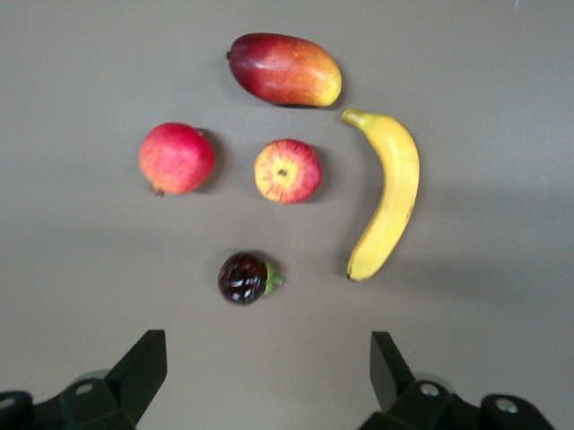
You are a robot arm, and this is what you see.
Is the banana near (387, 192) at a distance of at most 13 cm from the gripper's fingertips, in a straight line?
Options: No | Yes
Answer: No
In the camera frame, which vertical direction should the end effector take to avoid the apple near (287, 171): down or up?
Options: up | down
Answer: down
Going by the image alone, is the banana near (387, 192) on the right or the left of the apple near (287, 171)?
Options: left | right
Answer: right
